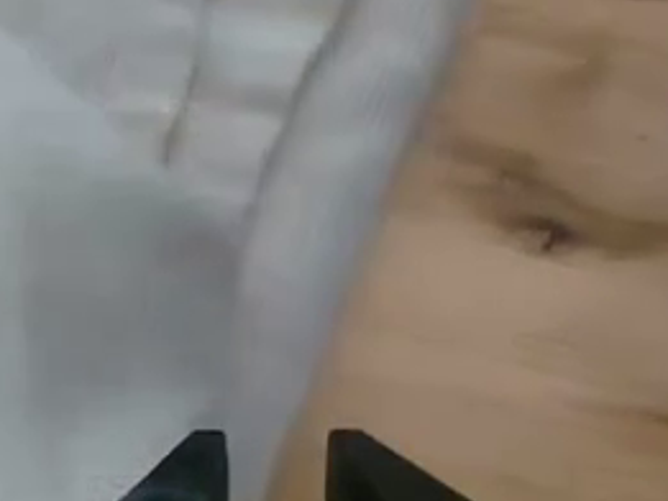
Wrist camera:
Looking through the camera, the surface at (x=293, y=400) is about 14.9 cm away.
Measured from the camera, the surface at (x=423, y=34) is 16.0 cm away.
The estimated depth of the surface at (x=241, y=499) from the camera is 14.4 cm.
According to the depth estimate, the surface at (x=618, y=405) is 15.5 cm from the camera.
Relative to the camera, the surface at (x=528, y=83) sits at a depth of 16.2 cm.
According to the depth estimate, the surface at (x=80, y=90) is 15.0 cm from the camera.
